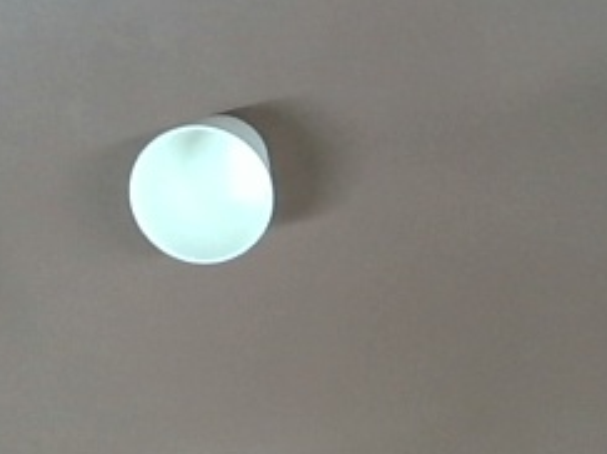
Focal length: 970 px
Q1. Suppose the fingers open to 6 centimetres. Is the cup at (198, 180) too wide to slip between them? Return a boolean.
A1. true

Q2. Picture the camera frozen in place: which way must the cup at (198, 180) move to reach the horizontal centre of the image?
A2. right

